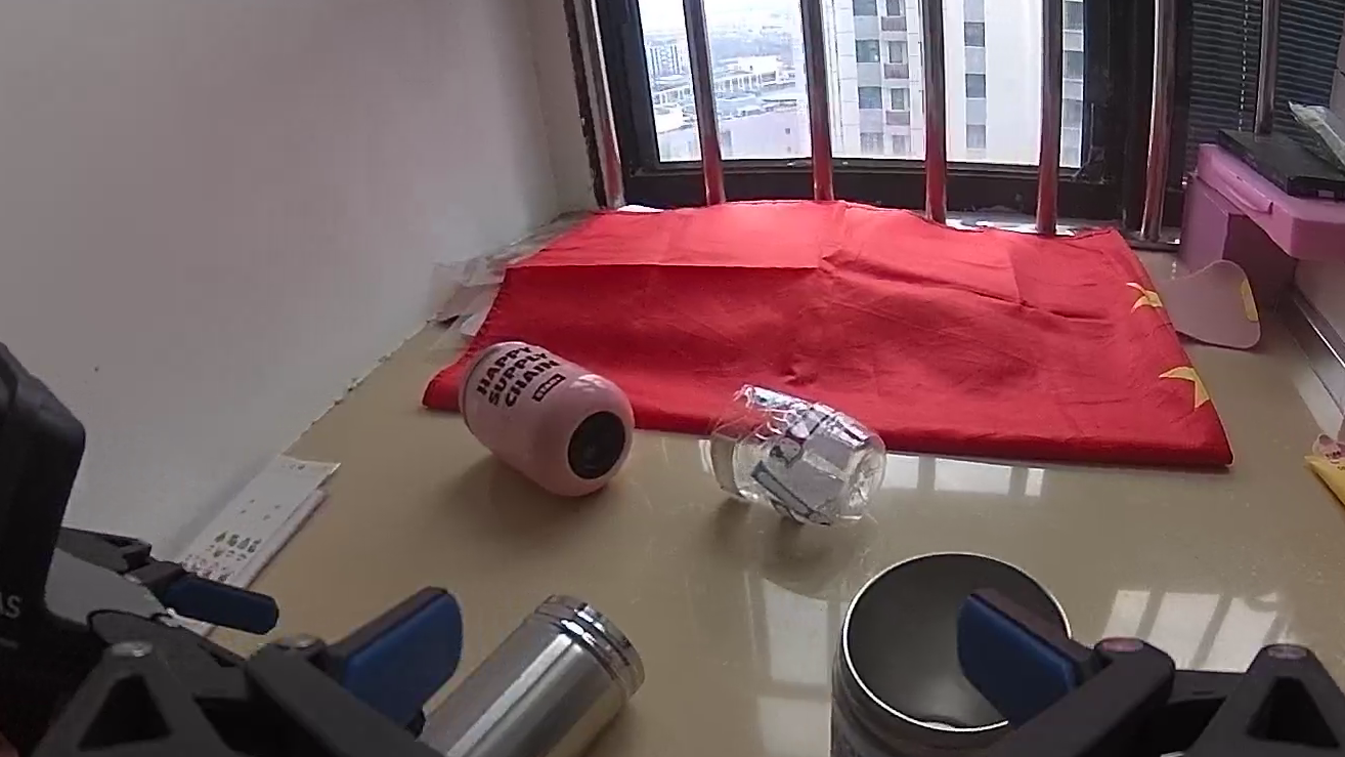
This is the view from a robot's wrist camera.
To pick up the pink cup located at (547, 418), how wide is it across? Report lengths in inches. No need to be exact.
3 in.
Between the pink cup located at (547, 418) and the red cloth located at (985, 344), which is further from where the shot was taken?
The red cloth.
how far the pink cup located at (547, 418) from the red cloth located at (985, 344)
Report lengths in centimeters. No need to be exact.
35 cm.
